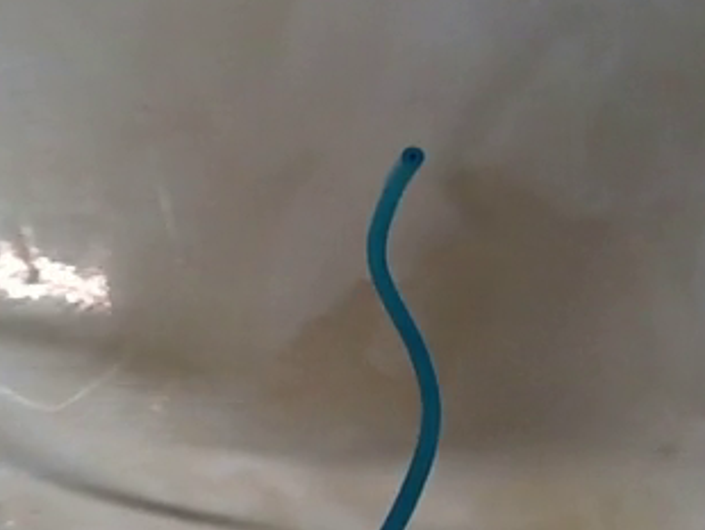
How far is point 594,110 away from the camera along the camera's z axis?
0.317 ft

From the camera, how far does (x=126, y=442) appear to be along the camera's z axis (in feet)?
0.36

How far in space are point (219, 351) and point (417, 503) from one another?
33mm

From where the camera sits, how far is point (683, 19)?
9.3 centimetres

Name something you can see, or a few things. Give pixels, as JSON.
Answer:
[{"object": "blue cable", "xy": [428, 381]}]

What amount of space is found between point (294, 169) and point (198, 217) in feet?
0.04

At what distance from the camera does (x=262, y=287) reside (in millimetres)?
103

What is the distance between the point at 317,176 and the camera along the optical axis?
0.10m

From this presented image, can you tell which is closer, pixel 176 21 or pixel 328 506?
pixel 176 21

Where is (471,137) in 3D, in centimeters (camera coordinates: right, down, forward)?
(1.3, -1.3, 9.7)

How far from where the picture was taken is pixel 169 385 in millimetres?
107

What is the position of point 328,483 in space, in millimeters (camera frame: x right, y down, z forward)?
(-3, 28, 113)

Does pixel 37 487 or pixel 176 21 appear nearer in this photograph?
pixel 176 21

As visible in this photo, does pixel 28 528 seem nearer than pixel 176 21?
No

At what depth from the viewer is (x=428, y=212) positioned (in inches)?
3.94

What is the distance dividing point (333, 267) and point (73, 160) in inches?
1.20

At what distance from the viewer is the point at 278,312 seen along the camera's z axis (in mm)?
104
